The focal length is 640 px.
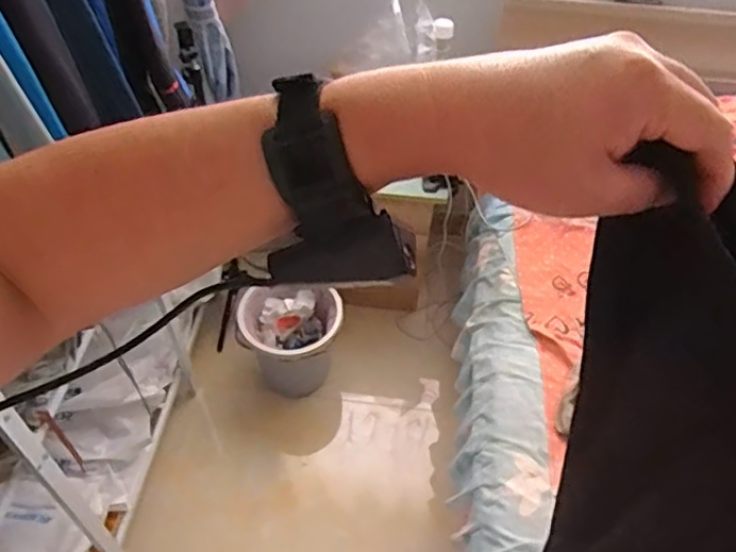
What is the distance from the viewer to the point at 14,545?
3.980 ft

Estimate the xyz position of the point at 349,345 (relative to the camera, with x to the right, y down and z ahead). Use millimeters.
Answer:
(-70, 260, 2402)

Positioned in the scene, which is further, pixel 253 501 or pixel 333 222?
pixel 253 501

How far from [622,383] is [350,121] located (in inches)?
7.96

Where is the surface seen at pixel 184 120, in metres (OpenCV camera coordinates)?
(-0.086, -0.073, 0.299)

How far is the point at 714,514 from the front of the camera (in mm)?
306

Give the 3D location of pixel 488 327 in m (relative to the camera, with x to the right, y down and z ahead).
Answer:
(0.269, 0.113, 1.416)

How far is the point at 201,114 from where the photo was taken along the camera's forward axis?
30.2cm

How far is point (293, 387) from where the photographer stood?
169.9cm

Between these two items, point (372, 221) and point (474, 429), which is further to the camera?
point (474, 429)

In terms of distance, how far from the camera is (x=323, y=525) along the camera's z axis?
152.1 cm

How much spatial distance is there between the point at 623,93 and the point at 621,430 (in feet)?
0.603

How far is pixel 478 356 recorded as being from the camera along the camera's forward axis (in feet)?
4.553

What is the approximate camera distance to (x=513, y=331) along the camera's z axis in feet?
4.494

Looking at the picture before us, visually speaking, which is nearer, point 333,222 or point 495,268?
point 333,222

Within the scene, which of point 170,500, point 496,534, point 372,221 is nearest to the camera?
point 372,221

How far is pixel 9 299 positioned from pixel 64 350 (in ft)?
2.873

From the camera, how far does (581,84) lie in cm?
25.6

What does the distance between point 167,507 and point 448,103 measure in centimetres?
150.7

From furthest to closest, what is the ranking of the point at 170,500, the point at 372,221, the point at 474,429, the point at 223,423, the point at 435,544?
the point at 223,423 > the point at 170,500 > the point at 435,544 > the point at 474,429 > the point at 372,221

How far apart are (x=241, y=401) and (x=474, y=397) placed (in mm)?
833

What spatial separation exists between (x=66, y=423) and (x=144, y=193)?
1.243 metres

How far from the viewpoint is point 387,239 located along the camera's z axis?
295 mm
